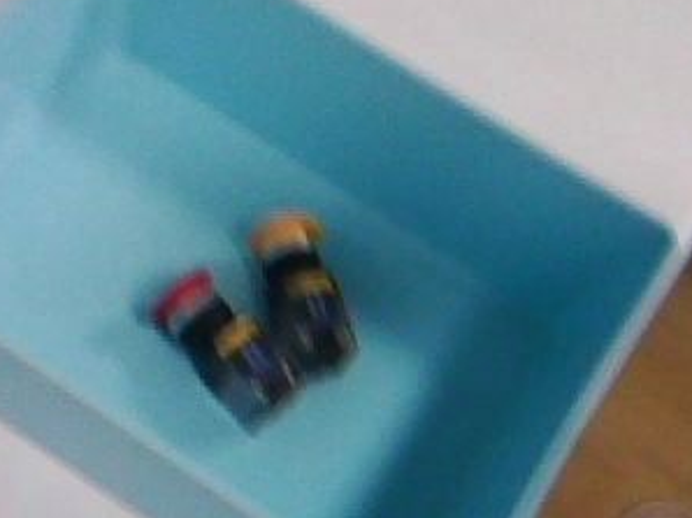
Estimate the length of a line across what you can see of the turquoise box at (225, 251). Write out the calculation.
True size ≈ 24.0 cm
Edges: (89, 472), (356, 40)
Size in the image = sqrt((356 - 89)^2 + (472 - 40)^2) = 508 px
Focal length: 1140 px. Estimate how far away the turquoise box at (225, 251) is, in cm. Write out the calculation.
Depth = focal length * true size / size in the image = 1140 * 24.0 / 508 = 53.9 cm
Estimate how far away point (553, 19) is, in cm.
71.8
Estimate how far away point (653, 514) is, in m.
1.480
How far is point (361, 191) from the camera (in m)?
0.610
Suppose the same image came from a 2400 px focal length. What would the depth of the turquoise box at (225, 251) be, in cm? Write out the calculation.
Depth = focal length * true size / size in the image = 2400 * 24.0 / 508 = 113.4 cm
